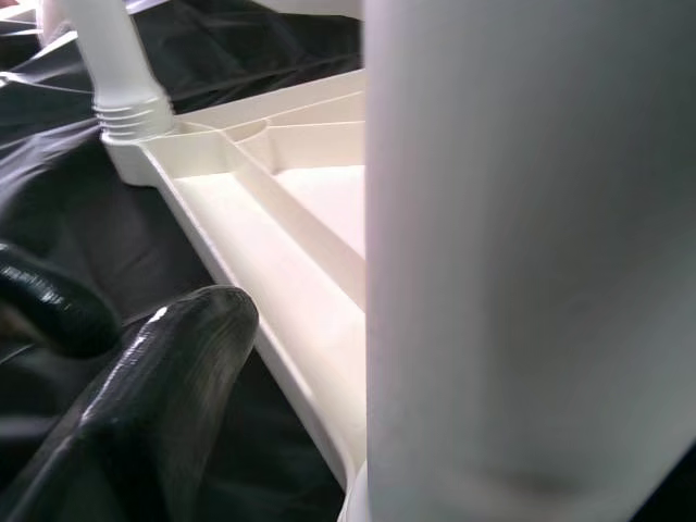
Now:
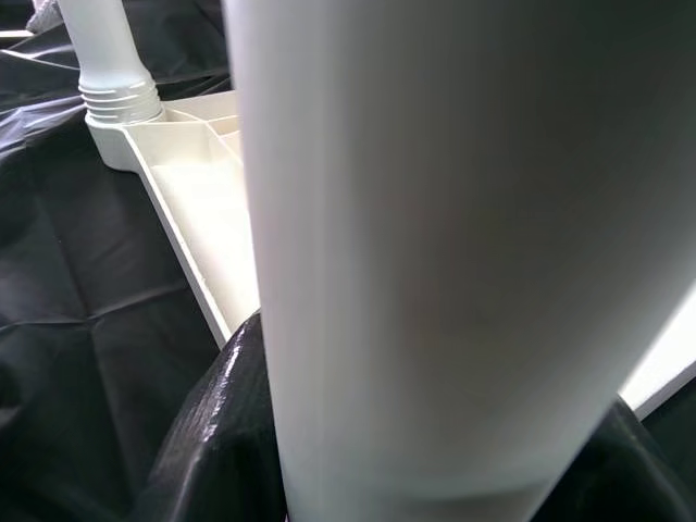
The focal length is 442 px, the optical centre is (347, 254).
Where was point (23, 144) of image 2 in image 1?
[43, 167]
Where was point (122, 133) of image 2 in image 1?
[139, 148]
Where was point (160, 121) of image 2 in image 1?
[176, 133]
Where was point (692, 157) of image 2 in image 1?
out of view
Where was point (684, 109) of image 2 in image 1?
out of view
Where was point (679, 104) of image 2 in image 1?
out of view
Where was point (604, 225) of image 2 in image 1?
out of view
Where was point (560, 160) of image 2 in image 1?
out of view
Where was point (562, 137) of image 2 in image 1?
out of view
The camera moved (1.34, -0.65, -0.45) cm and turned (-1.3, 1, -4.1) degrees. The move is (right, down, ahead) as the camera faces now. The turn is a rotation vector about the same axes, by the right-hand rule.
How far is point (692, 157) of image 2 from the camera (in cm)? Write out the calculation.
Match in image 1: out of view, so can't triangulate
Depth ≈ 4.4 cm
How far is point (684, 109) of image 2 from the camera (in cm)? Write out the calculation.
Match in image 1: out of view, so can't triangulate
Depth ≈ 4.1 cm
